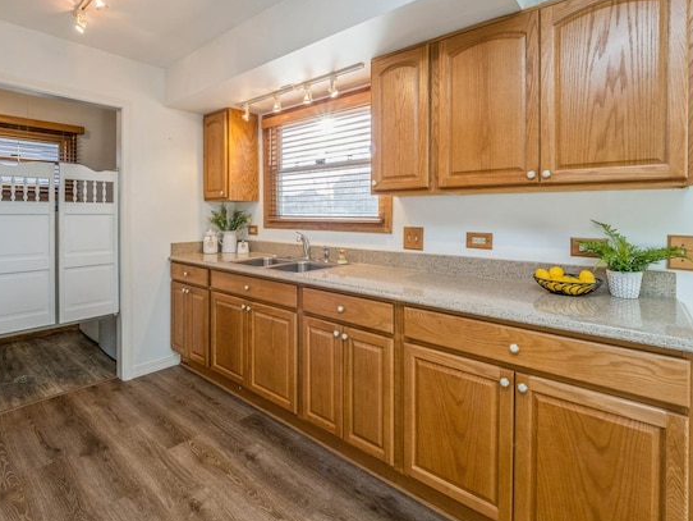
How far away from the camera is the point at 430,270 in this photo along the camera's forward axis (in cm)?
229

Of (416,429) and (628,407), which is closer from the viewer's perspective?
(628,407)

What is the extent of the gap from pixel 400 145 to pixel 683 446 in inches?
61.6

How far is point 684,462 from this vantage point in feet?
3.80

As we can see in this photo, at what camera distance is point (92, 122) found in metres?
4.05

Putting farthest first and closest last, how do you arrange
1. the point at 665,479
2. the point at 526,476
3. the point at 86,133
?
the point at 86,133 > the point at 526,476 > the point at 665,479

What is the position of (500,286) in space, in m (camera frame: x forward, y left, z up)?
(1.87, -0.74, -0.12)

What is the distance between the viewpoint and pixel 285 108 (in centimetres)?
307

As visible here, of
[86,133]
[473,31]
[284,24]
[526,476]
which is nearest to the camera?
[526,476]

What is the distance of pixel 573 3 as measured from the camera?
4.88 feet

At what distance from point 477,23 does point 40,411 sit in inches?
135

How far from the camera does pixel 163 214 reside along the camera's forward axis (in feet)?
10.2

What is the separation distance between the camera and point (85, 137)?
4.04 metres

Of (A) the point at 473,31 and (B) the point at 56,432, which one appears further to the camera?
(B) the point at 56,432

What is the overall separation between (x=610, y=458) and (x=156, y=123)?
344cm

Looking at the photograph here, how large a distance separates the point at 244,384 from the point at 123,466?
0.78 m

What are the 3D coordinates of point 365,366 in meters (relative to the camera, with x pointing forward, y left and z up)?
(1.87, -0.09, -0.51)

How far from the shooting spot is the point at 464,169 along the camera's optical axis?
1.80 m

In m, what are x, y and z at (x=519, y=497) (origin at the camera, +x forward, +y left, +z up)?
(1.45, -0.62, -0.85)

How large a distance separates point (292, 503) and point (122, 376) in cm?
196

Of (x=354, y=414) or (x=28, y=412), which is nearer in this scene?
(x=354, y=414)

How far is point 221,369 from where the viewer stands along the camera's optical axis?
2.72m

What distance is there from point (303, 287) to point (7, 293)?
2.28 m
